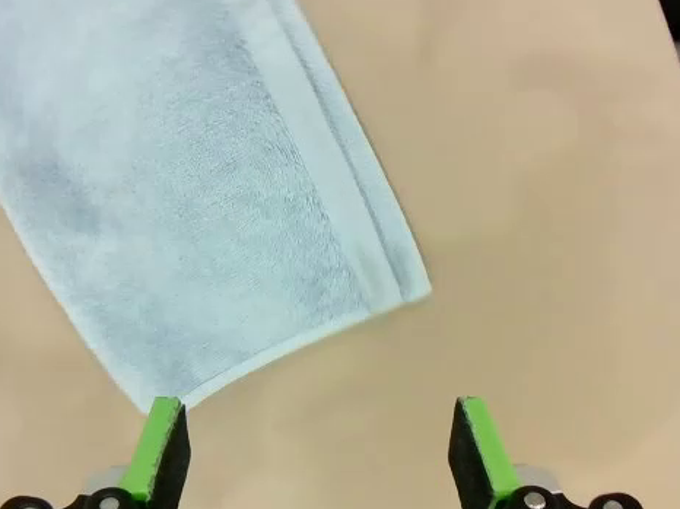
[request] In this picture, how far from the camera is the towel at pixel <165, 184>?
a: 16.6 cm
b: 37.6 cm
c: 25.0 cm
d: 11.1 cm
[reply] c: 25.0 cm
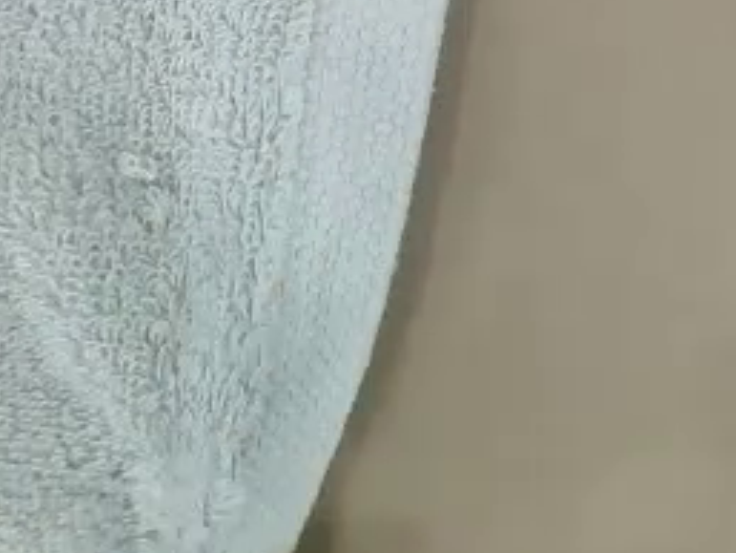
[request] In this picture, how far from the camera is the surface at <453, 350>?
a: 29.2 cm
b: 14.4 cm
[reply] b: 14.4 cm
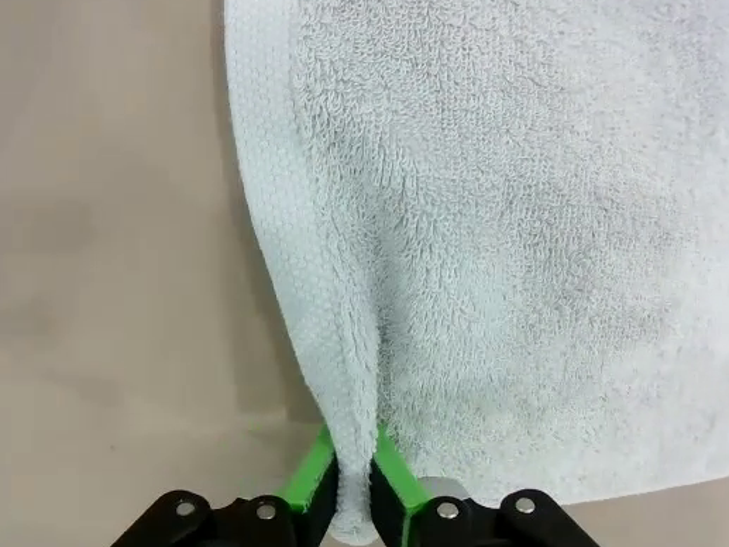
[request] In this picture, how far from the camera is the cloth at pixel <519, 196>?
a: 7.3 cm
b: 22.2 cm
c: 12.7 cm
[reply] c: 12.7 cm
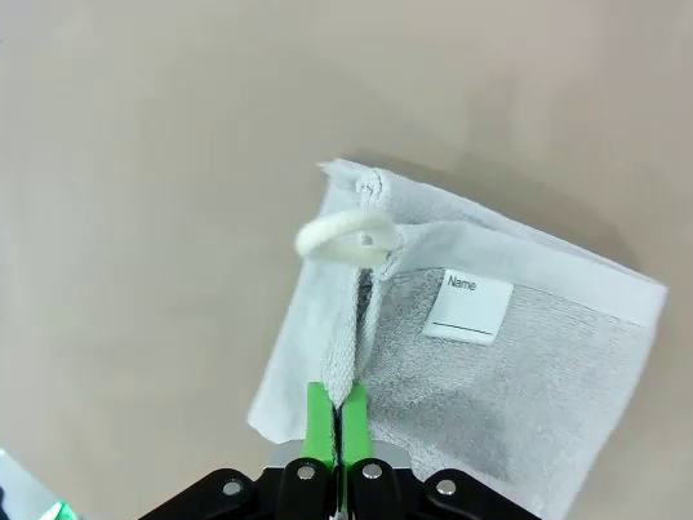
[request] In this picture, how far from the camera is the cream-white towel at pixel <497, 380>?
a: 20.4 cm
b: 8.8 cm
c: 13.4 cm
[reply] a: 20.4 cm
